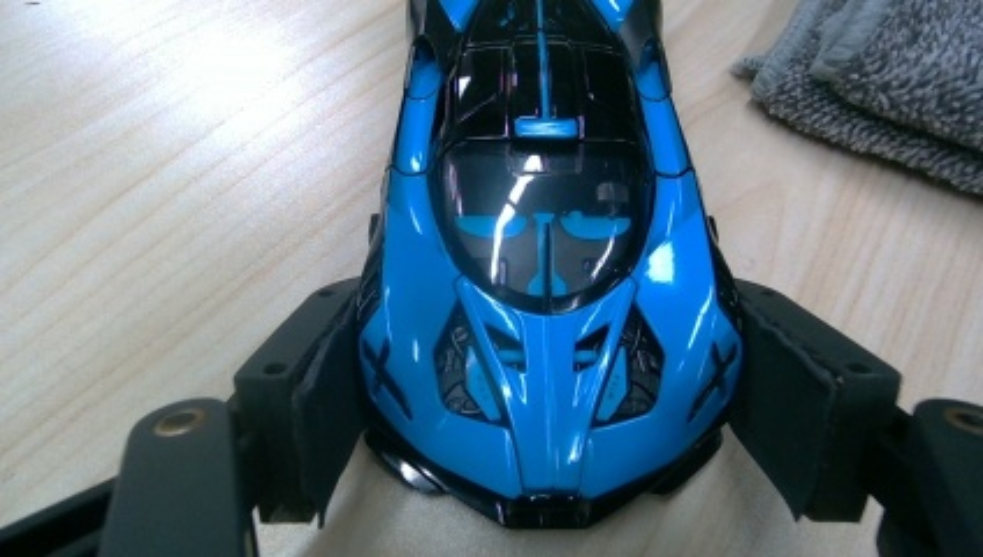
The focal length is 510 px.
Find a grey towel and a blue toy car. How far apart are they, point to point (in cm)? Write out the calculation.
Grey towel: pixel (868, 77), depth ≈ 12.7 cm
Blue toy car: pixel (550, 316), depth ≈ 7.7 cm
Gap in the image plane ≈ 10.4 cm
Depth gap = 12.7 - 7.7 = 5.0 cm
Distance = √(gap in the image plane² + depth gap²) = √(10.4² + 5.0²) = 11.5 cm
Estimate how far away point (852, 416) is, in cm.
6.1
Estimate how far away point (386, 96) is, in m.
0.149
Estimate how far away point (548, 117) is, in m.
0.087
